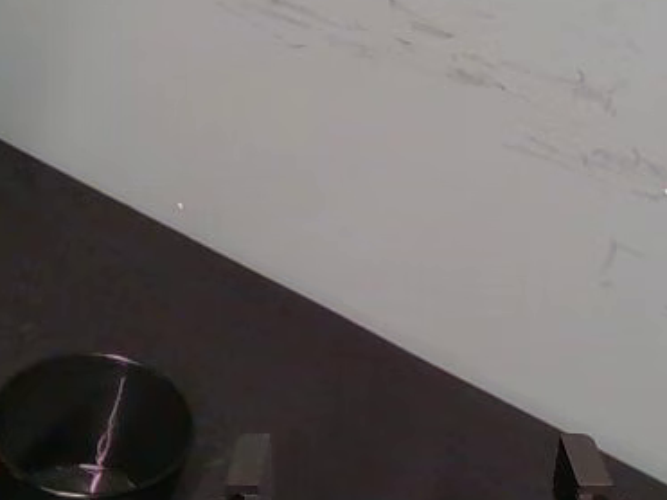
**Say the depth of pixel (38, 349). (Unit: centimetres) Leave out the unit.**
33.7

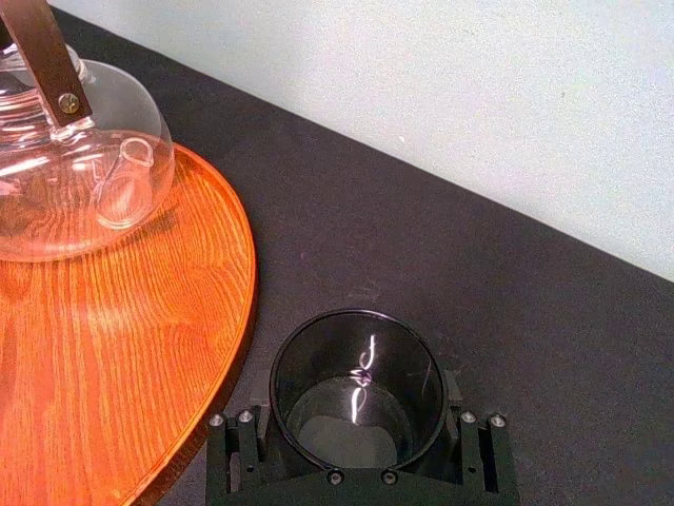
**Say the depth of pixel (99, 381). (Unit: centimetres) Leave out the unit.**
20.2

